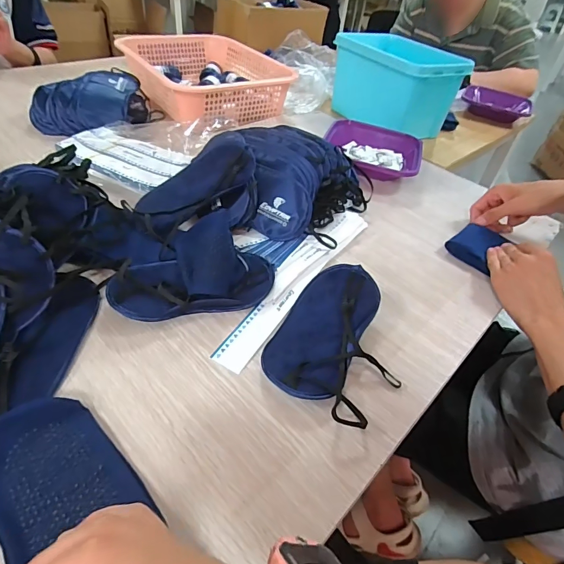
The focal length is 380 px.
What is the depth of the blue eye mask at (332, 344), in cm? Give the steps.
Opposite edges: (367, 272), (285, 393)
Actual span: about 15.5 cm
Apparent span = sqrt((367 - 285)^2 + (393 - 272)^2) = 146 px
Distance = focal length * actual span / apparent span = 380 * 15.5 / 146 = 40.3 cm
